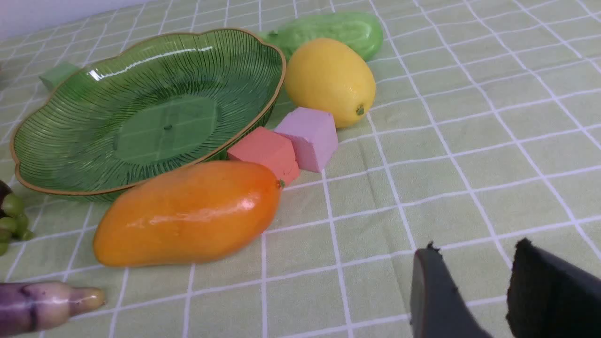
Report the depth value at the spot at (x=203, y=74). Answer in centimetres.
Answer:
Close to 47.0 centimetres.
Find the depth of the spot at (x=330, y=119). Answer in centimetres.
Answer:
Looks like 32.5 centimetres.
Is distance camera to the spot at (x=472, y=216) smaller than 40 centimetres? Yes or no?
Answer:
yes
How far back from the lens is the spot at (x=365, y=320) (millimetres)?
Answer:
The camera is 235 millimetres from the spot at (x=365, y=320).
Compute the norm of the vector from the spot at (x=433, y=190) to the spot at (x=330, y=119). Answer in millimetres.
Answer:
It's about 93 millimetres.
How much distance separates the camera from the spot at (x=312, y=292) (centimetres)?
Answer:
Looks like 25.5 centimetres.
